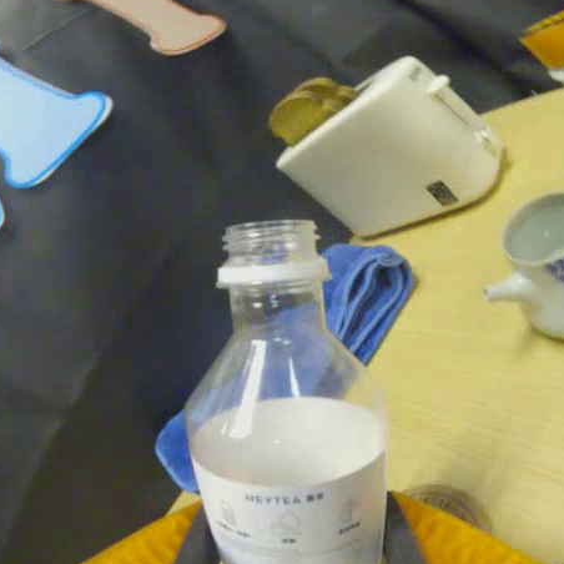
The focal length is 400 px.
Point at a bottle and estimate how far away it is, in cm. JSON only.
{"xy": [283, 404], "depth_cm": 9.7}
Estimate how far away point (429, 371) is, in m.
0.258
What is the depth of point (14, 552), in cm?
34.2
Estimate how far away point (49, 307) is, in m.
0.365
